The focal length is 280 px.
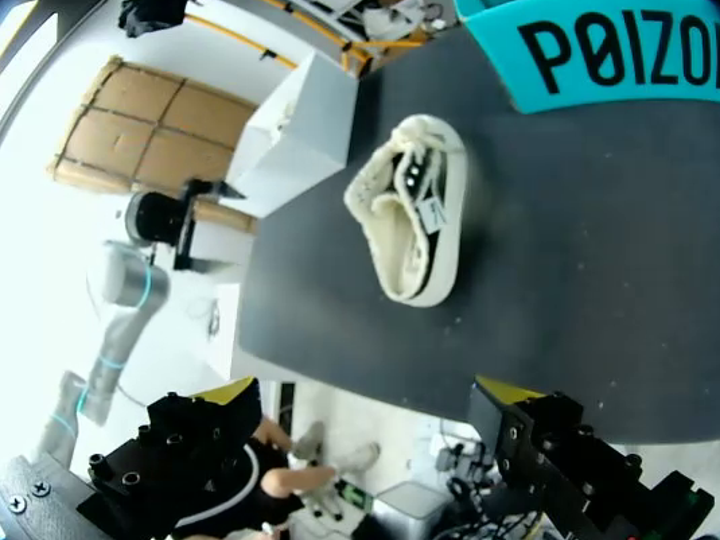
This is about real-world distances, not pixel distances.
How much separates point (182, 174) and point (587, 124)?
1599mm

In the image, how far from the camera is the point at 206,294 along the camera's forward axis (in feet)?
4.640

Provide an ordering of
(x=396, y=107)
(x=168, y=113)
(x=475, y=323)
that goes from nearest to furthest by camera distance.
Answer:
(x=475, y=323) → (x=396, y=107) → (x=168, y=113)

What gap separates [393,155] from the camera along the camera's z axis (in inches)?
13.05

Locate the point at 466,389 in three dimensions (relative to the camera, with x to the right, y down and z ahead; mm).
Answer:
(111, 124, 265)

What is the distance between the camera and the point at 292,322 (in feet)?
1.770

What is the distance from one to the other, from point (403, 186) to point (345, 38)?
7.512 ft

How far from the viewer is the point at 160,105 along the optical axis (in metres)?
1.115

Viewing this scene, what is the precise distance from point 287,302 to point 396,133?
0.393 meters

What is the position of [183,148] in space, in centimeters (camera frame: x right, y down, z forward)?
(-95.0, -66.2, 122.9)

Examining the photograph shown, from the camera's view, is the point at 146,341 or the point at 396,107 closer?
the point at 396,107

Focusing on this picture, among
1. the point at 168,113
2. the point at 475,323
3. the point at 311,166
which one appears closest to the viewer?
the point at 475,323

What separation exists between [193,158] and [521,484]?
1677 mm

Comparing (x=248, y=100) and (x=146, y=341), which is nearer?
(x=146, y=341)

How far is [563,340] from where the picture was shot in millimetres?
206

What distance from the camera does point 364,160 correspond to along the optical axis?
0.494 m

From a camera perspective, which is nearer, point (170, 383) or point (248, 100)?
point (170, 383)

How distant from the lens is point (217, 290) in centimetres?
144.8

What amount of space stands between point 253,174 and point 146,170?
1.065 meters

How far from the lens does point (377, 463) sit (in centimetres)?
115.4

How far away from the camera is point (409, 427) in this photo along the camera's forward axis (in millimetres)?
1090

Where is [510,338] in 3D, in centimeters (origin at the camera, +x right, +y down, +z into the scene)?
(14.7, 6.6, 24.5)

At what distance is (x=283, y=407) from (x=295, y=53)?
2.566 meters
